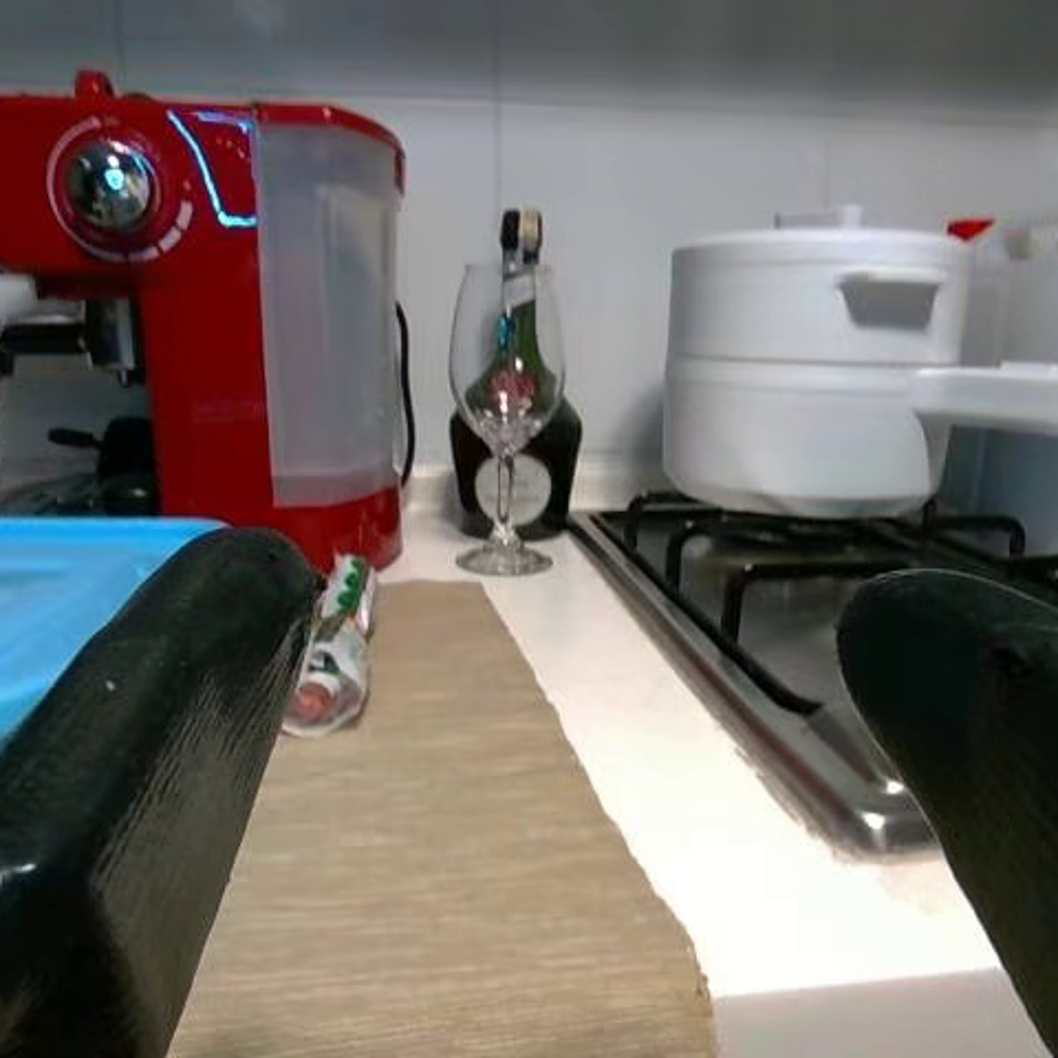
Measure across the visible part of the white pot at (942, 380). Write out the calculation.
Actual span ≈ 13.7 cm
Edges: (942, 236), (942, 468)
Span in the image = 468 − 236 = 232 px
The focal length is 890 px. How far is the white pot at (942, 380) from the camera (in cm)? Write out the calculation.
Distance = focal length × actual span / span in the image = 890 × 13.7 / 232 = 52.6 cm
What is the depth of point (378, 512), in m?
0.563
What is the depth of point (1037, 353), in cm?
61.3
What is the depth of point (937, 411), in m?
0.510
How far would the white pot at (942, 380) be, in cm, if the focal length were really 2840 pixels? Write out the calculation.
Distance = focal length × actual span / span in the image = 2840 × 13.7 / 232 = 167.7 cm
